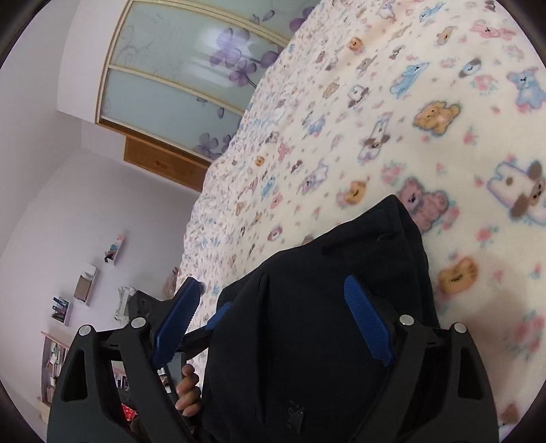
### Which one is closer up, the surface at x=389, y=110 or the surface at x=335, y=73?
It looks like the surface at x=389, y=110 is nearer.

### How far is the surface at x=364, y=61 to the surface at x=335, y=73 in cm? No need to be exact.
I'd say 6 cm.

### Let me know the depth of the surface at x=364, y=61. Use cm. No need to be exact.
Maybe 19 cm.

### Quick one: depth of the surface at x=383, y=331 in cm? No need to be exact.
Roughly 6 cm from the viewpoint.

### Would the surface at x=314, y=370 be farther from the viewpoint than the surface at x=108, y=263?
No

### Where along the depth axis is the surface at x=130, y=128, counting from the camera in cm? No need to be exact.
The depth is 191 cm.

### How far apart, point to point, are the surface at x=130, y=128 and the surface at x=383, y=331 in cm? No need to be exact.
279 cm

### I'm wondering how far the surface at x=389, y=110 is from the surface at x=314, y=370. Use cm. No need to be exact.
It comes to 21 cm.

